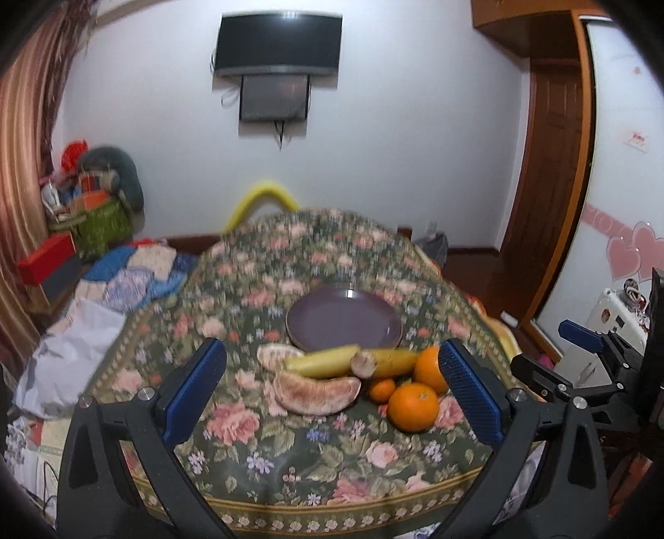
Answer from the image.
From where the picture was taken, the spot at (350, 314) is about 0.45m away.
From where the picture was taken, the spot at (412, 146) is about 1.56m away.
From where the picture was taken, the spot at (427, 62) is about 1.25m away.
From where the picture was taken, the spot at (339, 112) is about 1.37m away.
